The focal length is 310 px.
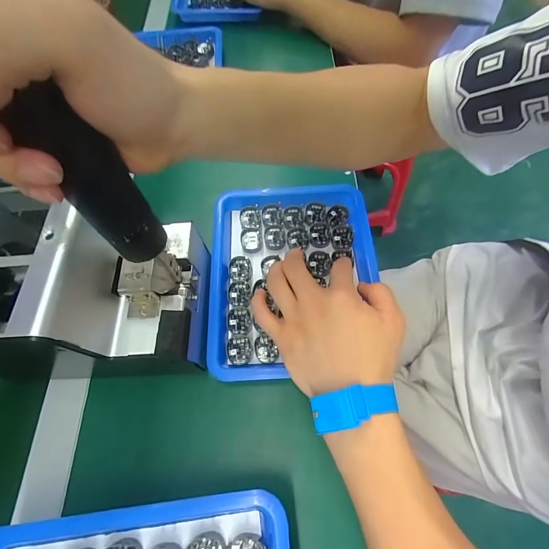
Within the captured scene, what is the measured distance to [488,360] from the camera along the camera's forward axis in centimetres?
35.9

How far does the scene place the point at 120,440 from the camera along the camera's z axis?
281mm

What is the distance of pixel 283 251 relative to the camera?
356 millimetres

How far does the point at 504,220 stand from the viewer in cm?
119.6

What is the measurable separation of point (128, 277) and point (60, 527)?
17.3 cm

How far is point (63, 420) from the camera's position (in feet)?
1.05

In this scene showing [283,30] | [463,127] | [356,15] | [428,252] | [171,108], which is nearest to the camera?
[171,108]

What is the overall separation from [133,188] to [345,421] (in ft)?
0.67

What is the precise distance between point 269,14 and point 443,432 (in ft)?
2.33

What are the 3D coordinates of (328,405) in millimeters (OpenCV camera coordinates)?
(40, 96, 229)

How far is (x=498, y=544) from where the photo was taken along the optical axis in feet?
2.78

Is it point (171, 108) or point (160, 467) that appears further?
point (160, 467)

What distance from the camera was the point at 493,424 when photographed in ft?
1.10

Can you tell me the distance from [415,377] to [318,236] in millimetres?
225

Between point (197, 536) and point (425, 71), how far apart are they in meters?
0.40

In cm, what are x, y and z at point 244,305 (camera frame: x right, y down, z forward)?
(-3.1, 3.2, 32.5)

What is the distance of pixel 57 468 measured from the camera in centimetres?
30.0

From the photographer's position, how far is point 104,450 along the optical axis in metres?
0.28

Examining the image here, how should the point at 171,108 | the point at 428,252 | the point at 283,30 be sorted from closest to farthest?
the point at 171,108, the point at 283,30, the point at 428,252

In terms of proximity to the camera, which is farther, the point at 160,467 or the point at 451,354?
the point at 451,354

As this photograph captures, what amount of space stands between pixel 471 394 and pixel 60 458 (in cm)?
42.7

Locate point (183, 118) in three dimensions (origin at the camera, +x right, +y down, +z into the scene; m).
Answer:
(-0.046, -0.080, 0.160)

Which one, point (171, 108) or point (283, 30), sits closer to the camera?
point (171, 108)
